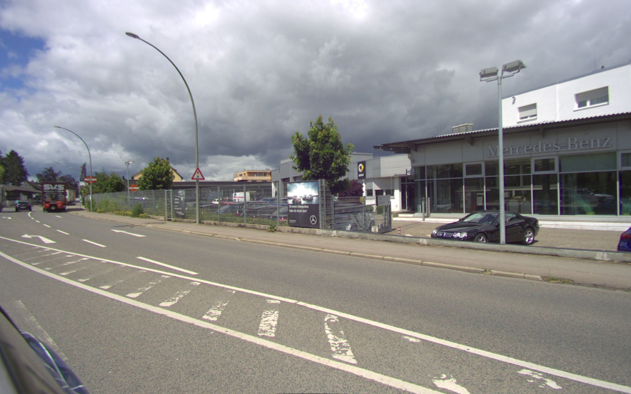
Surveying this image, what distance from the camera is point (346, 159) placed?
15.0 m

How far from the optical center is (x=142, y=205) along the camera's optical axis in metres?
26.6

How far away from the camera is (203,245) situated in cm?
1141

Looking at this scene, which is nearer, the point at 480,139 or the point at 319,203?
the point at 319,203

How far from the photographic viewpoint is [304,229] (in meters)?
13.2

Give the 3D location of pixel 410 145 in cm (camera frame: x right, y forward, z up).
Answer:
(676, 2212, 327)

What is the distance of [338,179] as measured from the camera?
1512 centimetres

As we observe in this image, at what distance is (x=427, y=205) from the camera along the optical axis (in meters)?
22.0

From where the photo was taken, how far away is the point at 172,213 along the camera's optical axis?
2288cm

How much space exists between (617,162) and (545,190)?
323 cm

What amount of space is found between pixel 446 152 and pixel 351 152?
359 inches

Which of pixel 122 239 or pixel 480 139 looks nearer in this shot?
pixel 122 239

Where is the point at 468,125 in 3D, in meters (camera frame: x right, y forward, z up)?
(12.14, 25.14, 5.23)

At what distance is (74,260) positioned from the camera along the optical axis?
27.0 feet

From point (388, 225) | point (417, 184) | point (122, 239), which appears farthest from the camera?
point (417, 184)

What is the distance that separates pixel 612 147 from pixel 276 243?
679 inches

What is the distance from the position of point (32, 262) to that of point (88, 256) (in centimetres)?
119

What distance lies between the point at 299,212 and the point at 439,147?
1265 centimetres

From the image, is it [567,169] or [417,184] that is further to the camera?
[417,184]

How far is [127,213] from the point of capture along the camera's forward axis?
95.3 ft

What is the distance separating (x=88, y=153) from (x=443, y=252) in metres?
45.9

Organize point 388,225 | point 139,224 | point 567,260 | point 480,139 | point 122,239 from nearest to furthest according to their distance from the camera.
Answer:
point 567,260 → point 122,239 → point 388,225 → point 480,139 → point 139,224

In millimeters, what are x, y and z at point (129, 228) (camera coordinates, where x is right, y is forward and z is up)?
(-10315, 18720, -1827)
